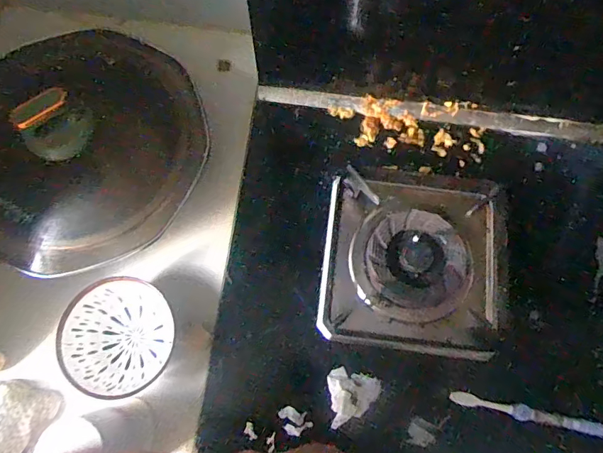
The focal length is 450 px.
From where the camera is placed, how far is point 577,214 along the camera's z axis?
23.57 inches

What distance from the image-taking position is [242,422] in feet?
1.686

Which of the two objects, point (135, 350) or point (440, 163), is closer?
point (135, 350)

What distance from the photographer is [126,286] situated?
524 millimetres

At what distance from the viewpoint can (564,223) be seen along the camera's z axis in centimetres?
59.7

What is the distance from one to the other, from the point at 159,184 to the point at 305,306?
22.7 cm

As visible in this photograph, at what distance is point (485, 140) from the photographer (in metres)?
0.624

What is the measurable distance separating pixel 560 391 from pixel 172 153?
524 mm

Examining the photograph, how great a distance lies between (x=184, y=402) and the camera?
0.513m

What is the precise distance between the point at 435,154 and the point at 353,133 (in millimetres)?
118

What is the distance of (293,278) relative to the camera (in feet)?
1.872

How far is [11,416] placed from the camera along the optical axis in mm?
467

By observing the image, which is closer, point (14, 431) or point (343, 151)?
point (14, 431)

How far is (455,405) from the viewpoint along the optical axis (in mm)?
516

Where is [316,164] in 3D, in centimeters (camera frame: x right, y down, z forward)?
(2.0, -8.6, 61.6)

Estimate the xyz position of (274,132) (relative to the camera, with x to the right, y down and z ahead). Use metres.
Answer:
(-0.039, -0.133, 0.629)

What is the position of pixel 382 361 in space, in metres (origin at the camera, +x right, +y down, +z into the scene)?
(0.096, 0.160, 0.532)

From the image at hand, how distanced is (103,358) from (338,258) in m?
0.303

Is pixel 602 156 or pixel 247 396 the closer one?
pixel 247 396

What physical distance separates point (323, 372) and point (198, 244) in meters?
0.221

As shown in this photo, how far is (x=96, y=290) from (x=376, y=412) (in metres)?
0.348
